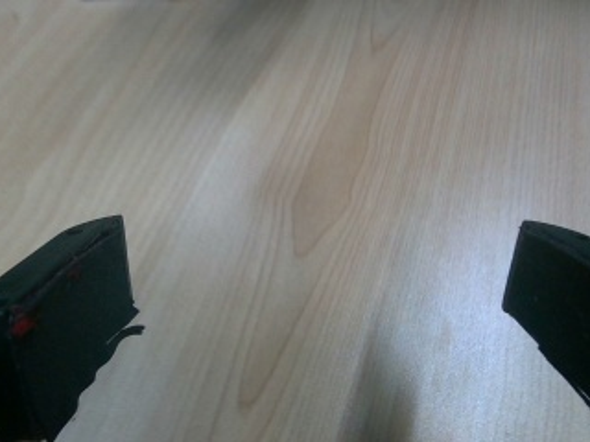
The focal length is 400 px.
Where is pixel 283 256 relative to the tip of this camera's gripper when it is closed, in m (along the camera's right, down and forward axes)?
(-0.011, 0.008, 0.046)

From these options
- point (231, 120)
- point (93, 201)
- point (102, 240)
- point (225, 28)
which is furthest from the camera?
point (225, 28)

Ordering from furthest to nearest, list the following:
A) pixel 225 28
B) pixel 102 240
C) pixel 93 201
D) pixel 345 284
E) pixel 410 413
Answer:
pixel 225 28 > pixel 93 201 > pixel 345 284 > pixel 410 413 > pixel 102 240

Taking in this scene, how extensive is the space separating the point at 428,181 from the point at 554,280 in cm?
10.1

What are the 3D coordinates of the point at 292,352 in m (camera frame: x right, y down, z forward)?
(-0.001, 0.046, 0.141)

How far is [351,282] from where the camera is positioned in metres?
0.153

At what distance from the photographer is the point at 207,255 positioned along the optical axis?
16.0 centimetres

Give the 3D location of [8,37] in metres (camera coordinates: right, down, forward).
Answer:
(-0.172, -0.110, 0.231)

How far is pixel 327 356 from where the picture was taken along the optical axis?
14.0 centimetres

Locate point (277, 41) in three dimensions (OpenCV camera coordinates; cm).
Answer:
(-1.0, -10.0, 22.2)

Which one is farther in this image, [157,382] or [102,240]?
[157,382]

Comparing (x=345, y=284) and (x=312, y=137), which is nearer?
(x=345, y=284)

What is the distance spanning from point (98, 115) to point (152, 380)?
0.136 meters

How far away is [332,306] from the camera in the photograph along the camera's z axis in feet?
0.488

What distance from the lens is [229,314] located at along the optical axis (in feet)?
0.485

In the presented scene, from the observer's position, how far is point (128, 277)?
0.257 ft

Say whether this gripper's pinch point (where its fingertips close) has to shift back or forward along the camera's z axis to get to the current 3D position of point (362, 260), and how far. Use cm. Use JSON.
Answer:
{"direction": "forward", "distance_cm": 4.5}

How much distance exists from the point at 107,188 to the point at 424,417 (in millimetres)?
156

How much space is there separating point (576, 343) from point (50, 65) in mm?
262

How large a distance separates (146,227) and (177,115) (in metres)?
0.064

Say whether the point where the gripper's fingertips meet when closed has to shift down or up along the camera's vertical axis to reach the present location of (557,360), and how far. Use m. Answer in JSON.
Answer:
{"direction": "down", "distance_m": 0.021}

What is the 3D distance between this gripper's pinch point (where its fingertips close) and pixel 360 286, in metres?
0.048

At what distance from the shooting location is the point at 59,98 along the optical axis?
205 millimetres

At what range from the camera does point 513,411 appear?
0.131 meters

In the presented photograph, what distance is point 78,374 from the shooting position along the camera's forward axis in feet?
0.202

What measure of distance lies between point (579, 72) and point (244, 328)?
0.689ft

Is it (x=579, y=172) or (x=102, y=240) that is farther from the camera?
(x=579, y=172)
